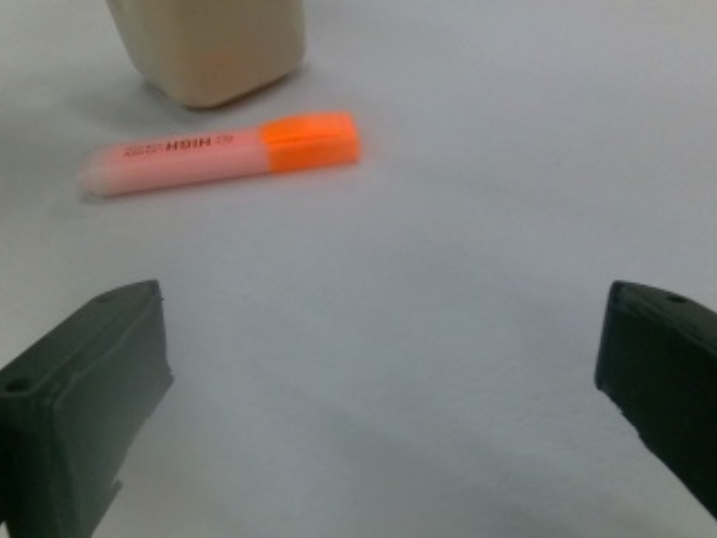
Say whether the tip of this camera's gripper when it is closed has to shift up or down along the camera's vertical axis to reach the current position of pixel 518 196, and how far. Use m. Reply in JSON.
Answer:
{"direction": "up", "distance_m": 0.035}

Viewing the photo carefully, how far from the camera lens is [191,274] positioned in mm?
174

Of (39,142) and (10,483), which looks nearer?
(10,483)

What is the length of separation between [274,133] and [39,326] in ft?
0.379

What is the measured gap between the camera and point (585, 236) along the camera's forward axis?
0.583 feet

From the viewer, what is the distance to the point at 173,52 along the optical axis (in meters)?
0.215

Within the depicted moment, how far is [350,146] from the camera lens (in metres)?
0.206

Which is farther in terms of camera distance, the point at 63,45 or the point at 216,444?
the point at 63,45

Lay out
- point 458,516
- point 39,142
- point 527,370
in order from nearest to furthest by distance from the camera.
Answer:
point 458,516, point 527,370, point 39,142

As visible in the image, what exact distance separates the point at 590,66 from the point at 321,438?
237mm

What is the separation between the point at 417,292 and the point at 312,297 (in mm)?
35

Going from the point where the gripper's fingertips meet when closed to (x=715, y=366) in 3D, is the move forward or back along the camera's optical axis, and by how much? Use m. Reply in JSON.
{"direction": "back", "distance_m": 0.043}

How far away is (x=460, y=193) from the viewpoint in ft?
0.642

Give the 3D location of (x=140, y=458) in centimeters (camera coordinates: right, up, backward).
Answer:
(-6.0, -5.2, -13.0)

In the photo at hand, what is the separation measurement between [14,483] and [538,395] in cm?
12.3

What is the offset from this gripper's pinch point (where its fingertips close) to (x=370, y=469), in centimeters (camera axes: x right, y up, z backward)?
(-0.1, -4.6, -1.4)

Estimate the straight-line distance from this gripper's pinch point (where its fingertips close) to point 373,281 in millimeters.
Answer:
56

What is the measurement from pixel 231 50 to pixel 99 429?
20.5 cm

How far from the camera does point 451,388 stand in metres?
0.141

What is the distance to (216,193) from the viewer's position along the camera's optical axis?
203mm

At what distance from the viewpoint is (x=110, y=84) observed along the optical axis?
271 mm

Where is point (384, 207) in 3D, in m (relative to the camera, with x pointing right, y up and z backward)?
(0.010, 0.024, -0.193)

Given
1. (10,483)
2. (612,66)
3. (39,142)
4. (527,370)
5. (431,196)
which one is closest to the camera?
(10,483)

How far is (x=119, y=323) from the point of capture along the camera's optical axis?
0.251 feet

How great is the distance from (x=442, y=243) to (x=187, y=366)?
9.7 centimetres

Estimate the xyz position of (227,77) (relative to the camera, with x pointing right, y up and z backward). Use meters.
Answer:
(-0.064, 0.093, -0.234)

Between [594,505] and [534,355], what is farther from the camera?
[534,355]
